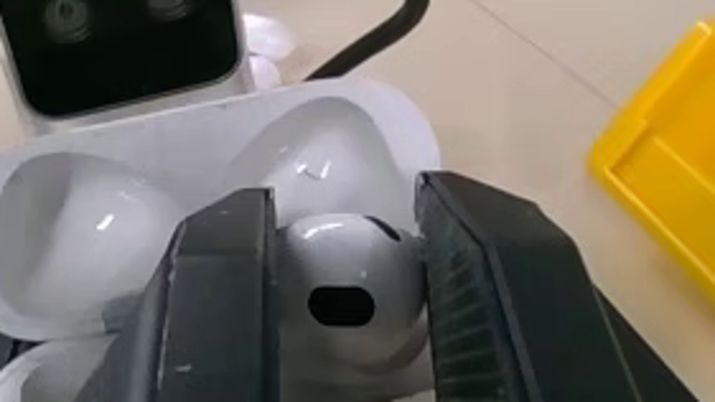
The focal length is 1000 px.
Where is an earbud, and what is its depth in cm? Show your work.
Location: (349, 273)
Edge pixels: (352, 214), (352, 367)
Span in the image = 367 - 214 = 153 px
Actual span ≈ 1.6 cm
Distance from the camera = focal length * actual span / span in the image = 1000 * 1.6 / 153 = 10.5 cm
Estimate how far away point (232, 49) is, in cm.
16.8
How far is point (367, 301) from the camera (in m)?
0.099
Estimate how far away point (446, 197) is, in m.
0.088
